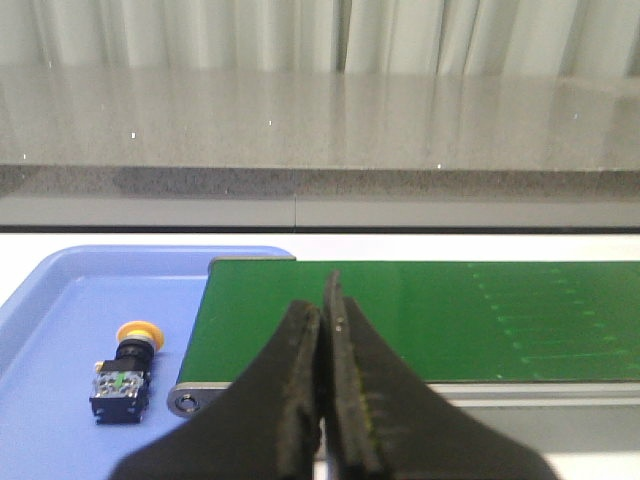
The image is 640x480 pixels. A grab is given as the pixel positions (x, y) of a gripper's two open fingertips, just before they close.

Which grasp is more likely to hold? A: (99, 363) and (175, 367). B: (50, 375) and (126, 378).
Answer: A

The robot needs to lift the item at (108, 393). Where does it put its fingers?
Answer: [[89, 380], [166, 378]]

